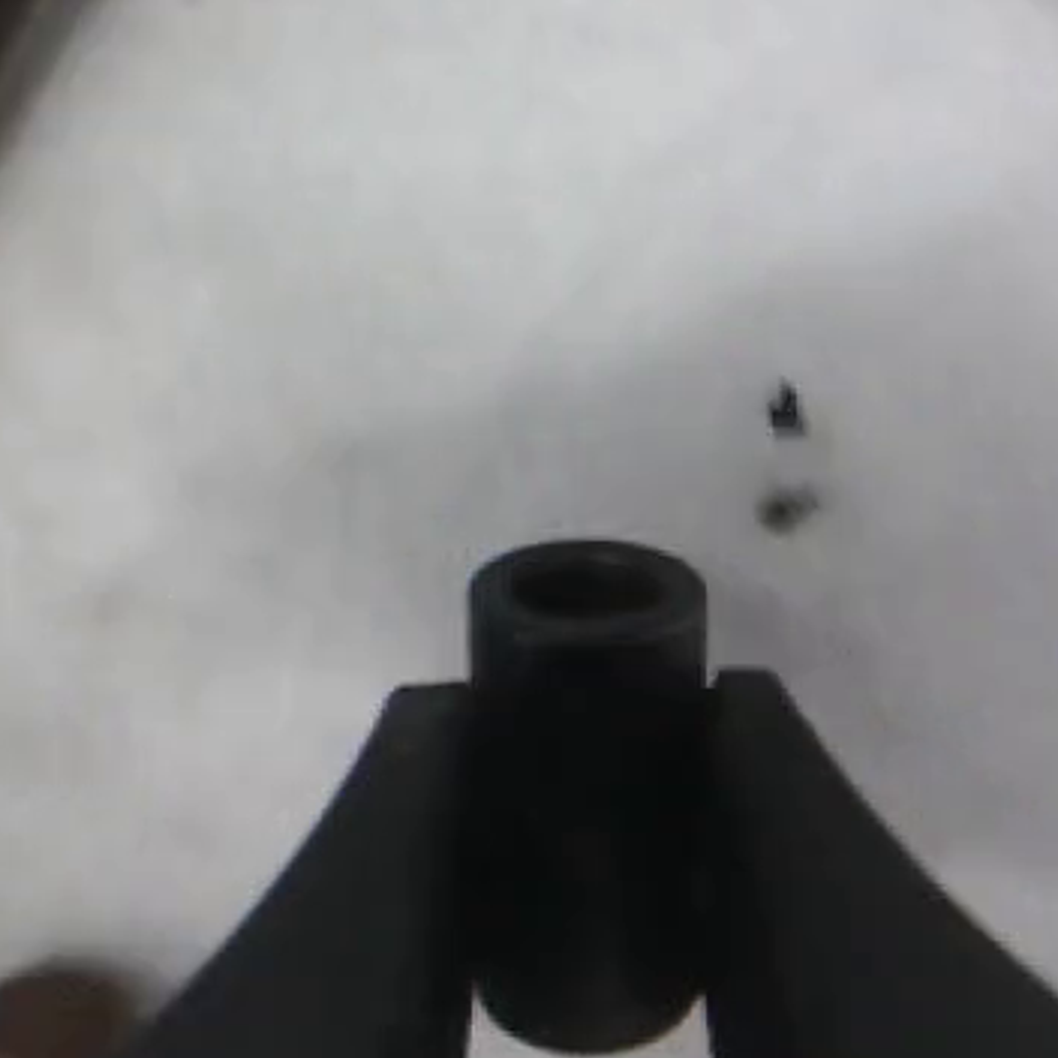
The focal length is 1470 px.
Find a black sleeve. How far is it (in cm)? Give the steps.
Location: (590, 837)
Edges: (570, 1053), (593, 543)
Size in the image = √((593 − 570)² + (1053 − 543)²) = 511 px
Actual size ≈ 3.6 cm
Depth = focal length × actual size ÷ size in the image = 1470 × 3.6 ÷ 511 = 10.4 cm
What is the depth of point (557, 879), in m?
0.10
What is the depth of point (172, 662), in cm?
13.3
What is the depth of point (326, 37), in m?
0.12
